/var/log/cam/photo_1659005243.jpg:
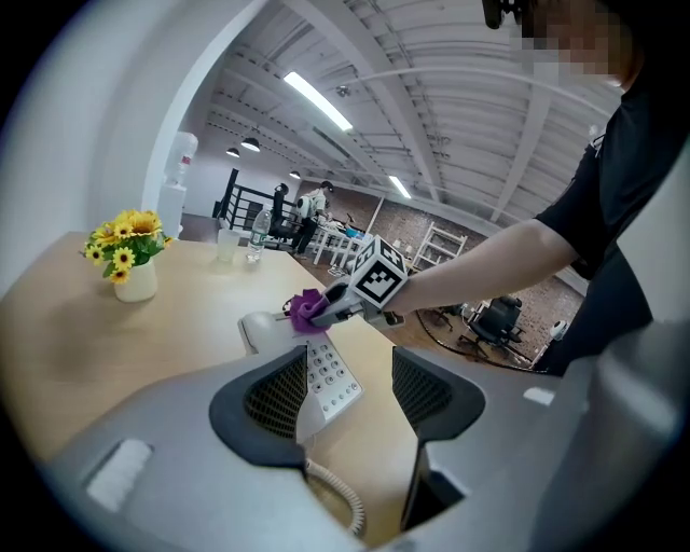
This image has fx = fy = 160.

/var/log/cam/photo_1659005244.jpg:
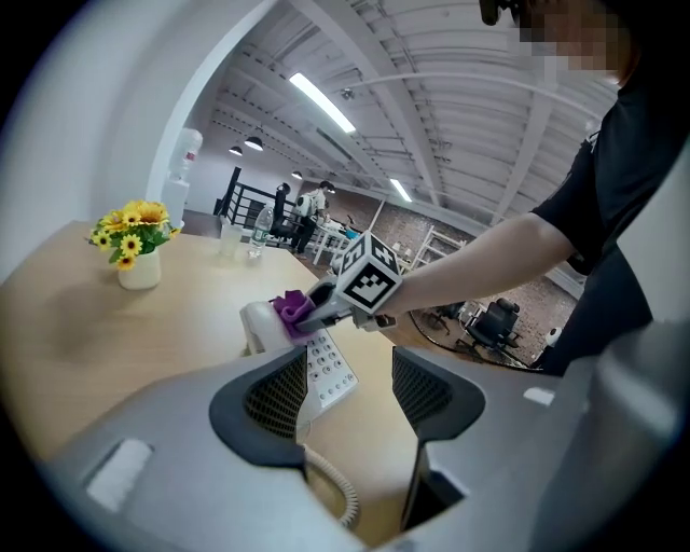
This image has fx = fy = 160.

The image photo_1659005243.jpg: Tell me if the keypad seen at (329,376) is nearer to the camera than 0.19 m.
nope

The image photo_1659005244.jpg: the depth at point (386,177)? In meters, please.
4.384

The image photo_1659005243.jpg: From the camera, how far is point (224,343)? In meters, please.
0.253

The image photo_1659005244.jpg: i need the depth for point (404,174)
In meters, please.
3.892

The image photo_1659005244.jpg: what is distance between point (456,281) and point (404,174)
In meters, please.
4.797

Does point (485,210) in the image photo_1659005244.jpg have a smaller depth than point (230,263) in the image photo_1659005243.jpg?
nope

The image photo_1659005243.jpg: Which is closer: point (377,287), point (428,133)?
point (377,287)

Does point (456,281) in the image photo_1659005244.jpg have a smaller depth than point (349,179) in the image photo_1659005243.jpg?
yep

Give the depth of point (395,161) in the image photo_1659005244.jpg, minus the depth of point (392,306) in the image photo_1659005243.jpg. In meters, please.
3.248

